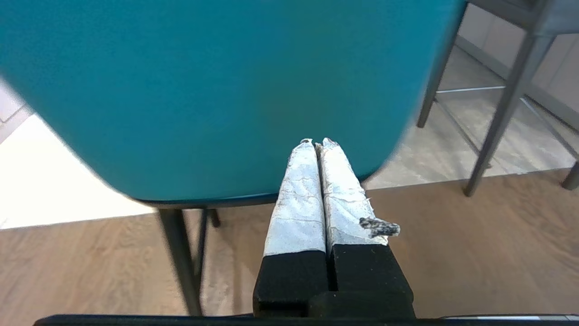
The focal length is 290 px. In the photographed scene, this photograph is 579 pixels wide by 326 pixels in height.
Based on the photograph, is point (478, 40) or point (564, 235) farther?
point (478, 40)

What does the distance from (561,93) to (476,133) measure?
38.7cm

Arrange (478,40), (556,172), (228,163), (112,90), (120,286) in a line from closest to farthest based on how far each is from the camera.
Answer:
(112,90) < (228,163) < (120,286) < (556,172) < (478,40)

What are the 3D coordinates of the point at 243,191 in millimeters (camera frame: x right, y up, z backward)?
(-52, -27, -321)

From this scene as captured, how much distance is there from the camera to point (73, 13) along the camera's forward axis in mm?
169

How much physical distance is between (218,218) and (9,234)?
2.456 feet

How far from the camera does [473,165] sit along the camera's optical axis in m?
1.157

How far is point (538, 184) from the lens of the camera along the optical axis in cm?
106.4

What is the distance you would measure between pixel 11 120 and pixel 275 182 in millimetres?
1854

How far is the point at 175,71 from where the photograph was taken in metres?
0.202

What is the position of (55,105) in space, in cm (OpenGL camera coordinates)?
(-17.7, 4.6, -21.8)

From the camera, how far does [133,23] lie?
17.6cm

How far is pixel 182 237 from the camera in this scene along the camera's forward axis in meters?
0.471

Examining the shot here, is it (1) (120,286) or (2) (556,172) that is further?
(2) (556,172)

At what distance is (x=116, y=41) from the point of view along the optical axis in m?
0.183

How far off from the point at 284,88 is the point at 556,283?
3.342ft

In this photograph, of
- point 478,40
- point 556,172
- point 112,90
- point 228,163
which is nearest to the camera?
point 112,90

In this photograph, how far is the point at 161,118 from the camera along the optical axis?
23.3 cm

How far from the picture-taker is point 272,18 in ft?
0.599

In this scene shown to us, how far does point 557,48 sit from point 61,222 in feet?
6.909

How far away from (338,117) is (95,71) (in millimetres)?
185

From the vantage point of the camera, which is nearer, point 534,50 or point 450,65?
point 534,50

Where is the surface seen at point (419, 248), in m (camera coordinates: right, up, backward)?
(0.401, -0.255, -0.910)
